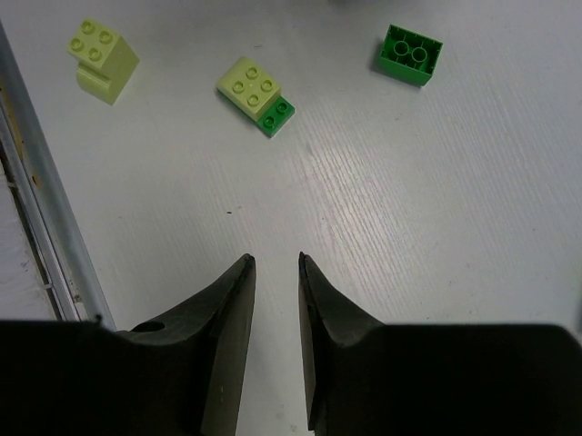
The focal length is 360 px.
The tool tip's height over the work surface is sixteen centimetres.
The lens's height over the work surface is thirty-one centimetres.
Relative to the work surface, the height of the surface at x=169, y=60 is zero centimetres.
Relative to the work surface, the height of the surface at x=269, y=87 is three centimetres.
